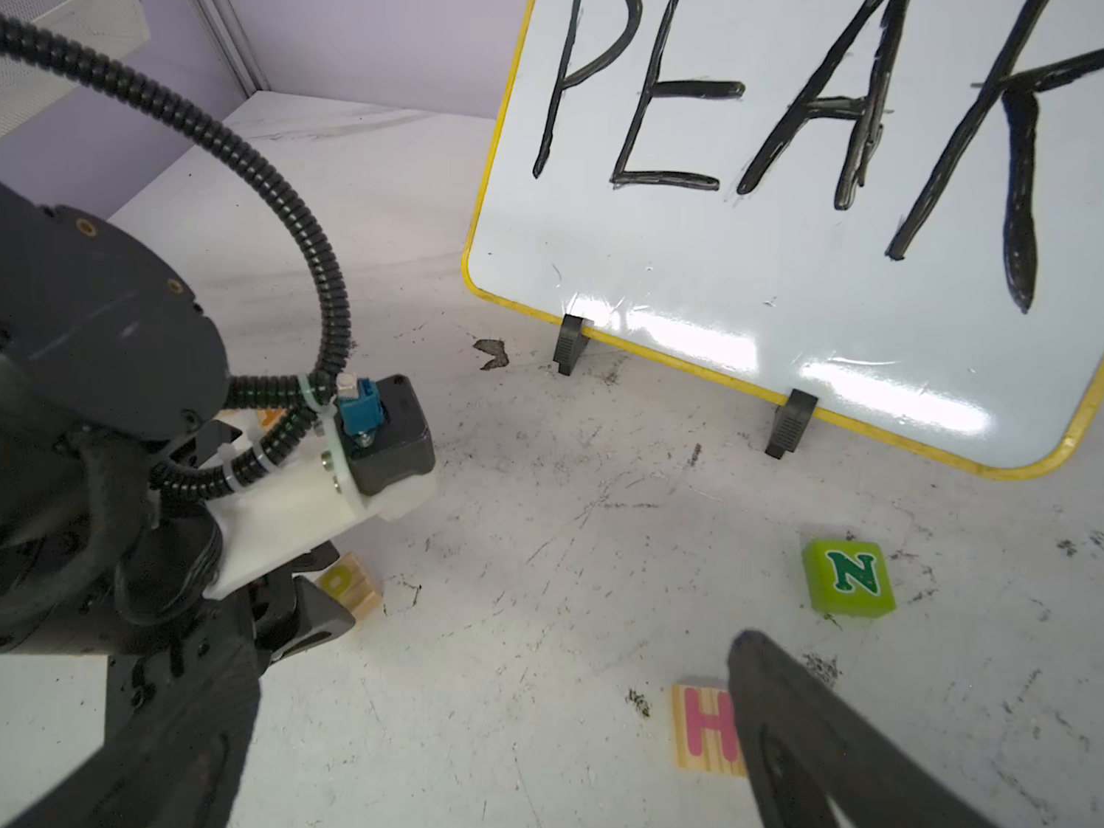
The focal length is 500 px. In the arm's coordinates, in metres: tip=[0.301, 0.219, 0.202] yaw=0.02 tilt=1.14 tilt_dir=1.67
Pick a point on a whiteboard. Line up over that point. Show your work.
Whiteboard: pixel (958, 350)
Going straight down, the gripper lands at: (555, 747)
Offset right in the picture ≈ 0.216 m
Offset up in the picture ≈ 0.147 m
Picture right, in the arm's axes = (cos(yaw), sin(yaw)) = (cos(0.02), sin(0.02)) = (1.000, 0.020)
Picture up, in the arm's axes = (-sin(yaw), cos(yaw)) = (-0.020, 1.000)
Move = offset right × picture right + offset up × picture up = 0.216 × (1.000, 0.020) + 0.147 × (-0.020, 1.000) = (0.213, 0.151) m
Goal = tip + move = (0.301, 0.219) + (0.213, 0.151) = (0.514, 0.370) m
Length of the move = √(0.213² + 0.151²) = 0.261 m
Lined up already (within 0.02 m)? 0.261 ≥ 0.02, so no
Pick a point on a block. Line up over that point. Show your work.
Block: pixel (845, 566)
Going straight down, the gripper lands at: (555, 747)
Offset right in the picture ≈ 0.147 m
Offset up in the picture ≈ 0.066 m
Picture right, in the arm's axes = (cos(yaw), sin(yaw)) = (cos(0.02), sin(0.02)) = (1.000, 0.020)
Picture up, in the arm's axes = (-sin(yaw), cos(yaw)) = (-0.020, 1.000)
Move = offset right × picture right + offset up × picture up = 0.147 × (1.000, 0.020) + 0.066 × (-0.020, 1.000) = (0.146, 0.069) m
Goal = tip + move = (0.301, 0.219) + (0.146, 0.069) = (0.447, 0.288) m
Length of the move = √(0.146² + 0.069²) = 0.161 m
Lined up already (within 0.02 m)? 0.161 ≥ 0.02, so no
